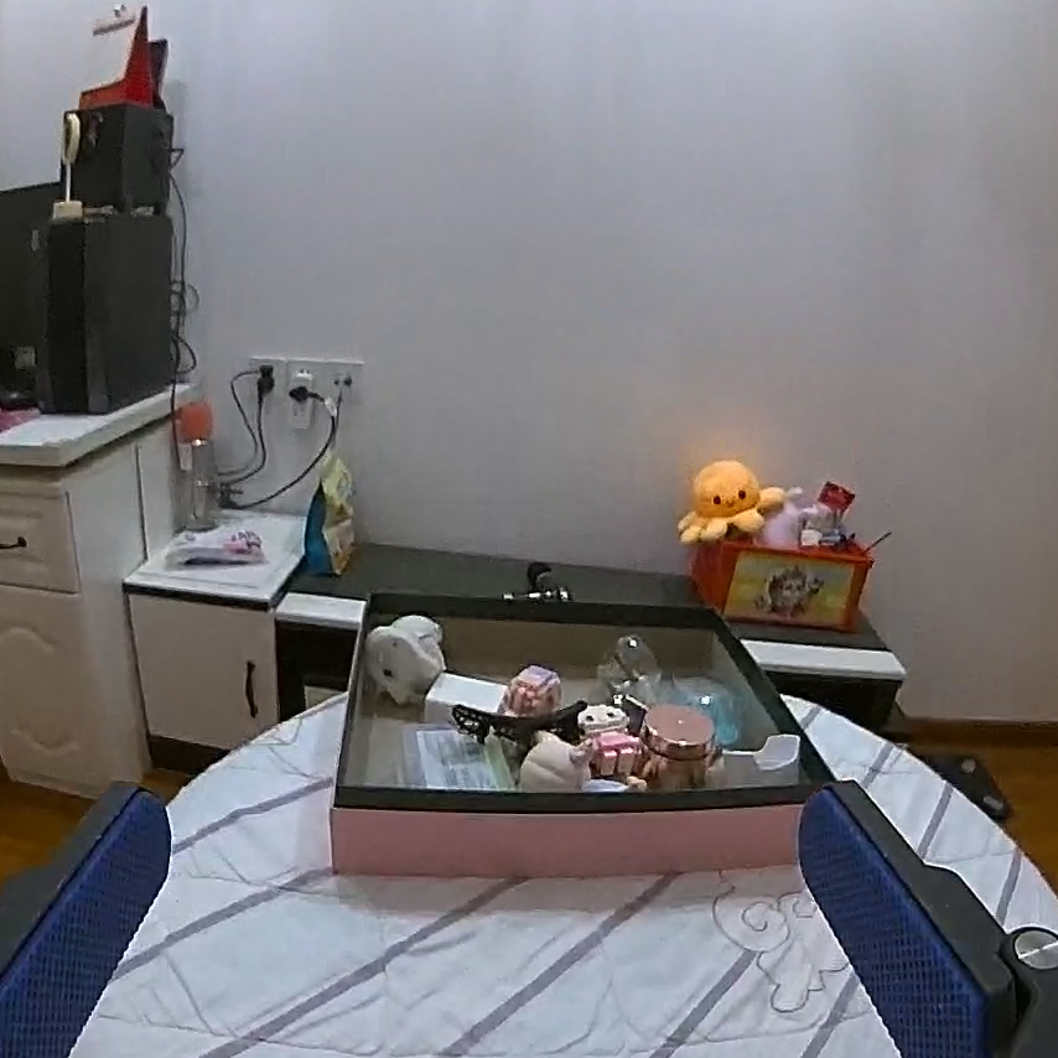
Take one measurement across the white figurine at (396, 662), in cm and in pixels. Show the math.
Actual span ~ 5.2 cm
Edge pixels: (369, 666), (443, 657)
Apparent span = sqrt((443 - 369)**2 + (666 - 657)**2) = 75 px
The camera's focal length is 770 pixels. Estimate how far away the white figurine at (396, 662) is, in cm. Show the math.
Distance from the camera = focal length * actual span / apparent span = 770 * 5.2 / 75 = 53.4 cm
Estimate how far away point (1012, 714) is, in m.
1.687
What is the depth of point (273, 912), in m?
0.345
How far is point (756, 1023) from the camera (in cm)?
29.7
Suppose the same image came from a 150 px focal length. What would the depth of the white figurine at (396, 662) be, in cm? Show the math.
Distance from the camera = focal length * actual span / apparent span = 150 * 5.2 / 75 = 10.4 cm
